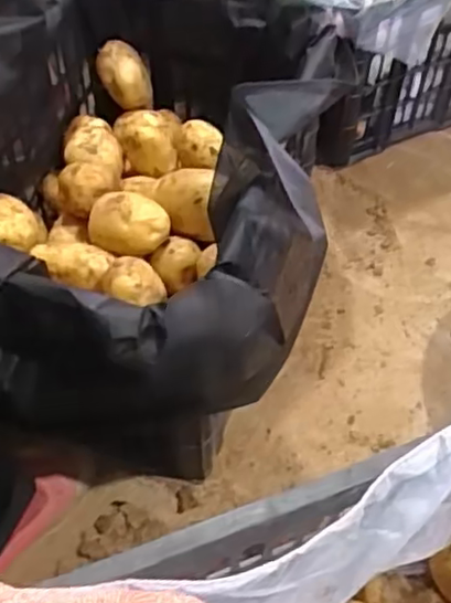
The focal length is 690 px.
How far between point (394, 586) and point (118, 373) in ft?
1.050

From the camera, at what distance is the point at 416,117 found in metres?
1.107

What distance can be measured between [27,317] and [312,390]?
380 millimetres

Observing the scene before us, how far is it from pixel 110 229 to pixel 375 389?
14.42 inches

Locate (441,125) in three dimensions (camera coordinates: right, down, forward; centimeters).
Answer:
(37.2, -30.2, 114.9)

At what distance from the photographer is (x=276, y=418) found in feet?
2.665

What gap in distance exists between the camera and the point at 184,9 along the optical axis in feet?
2.859

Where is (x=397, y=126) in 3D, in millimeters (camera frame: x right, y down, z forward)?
(283, -286, 1102)

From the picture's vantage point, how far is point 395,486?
19.11 inches

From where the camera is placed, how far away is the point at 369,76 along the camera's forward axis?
0.978 meters

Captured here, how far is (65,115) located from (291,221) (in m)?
0.431

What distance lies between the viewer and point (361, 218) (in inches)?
39.88

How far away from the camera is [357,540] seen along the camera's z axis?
48.2 centimetres

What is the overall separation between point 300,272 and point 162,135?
32.2 centimetres

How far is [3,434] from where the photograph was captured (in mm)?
705

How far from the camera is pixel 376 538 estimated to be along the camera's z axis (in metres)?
0.480

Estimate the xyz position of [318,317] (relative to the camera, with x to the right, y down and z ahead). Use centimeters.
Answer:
(12.4, 2.0, 90.3)

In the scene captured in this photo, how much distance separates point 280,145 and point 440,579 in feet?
1.412
